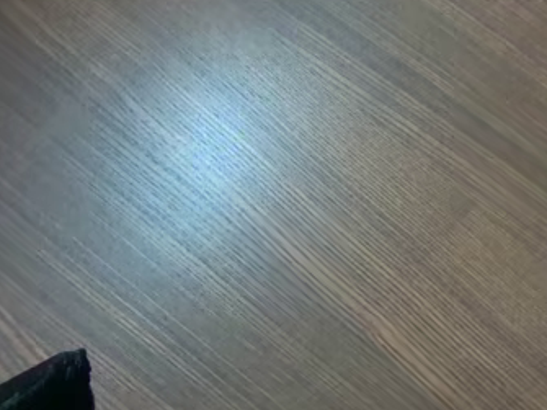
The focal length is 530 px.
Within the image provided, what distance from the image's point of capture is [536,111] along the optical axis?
0.311 metres

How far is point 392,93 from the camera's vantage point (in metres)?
0.322

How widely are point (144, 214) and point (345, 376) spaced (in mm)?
146

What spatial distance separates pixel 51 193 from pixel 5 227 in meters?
0.031

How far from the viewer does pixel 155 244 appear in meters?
0.315

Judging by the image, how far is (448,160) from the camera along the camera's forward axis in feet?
1.017

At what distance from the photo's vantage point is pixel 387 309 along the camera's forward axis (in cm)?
29.6

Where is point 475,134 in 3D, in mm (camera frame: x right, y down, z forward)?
(125, -43, 312)

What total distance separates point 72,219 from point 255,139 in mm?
114

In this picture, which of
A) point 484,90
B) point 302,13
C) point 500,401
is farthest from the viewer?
point 302,13

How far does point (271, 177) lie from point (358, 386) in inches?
5.05

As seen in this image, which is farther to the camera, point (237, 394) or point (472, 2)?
point (472, 2)

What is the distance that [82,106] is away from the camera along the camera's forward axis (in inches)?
13.25

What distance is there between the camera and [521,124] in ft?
1.018

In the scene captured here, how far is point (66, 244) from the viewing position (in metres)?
0.320

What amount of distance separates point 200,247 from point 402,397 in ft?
0.462

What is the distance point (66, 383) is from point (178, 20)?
29.0cm

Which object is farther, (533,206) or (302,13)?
(302,13)

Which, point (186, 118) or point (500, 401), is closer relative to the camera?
point (500, 401)

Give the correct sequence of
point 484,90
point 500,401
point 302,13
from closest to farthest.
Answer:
point 500,401 → point 484,90 → point 302,13

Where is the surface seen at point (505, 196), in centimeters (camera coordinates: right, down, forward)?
(13.9, -0.5, 30.2)

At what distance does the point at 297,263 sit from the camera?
1.002ft

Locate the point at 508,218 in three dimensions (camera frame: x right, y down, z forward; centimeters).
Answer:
(14.0, 0.8, 30.0)
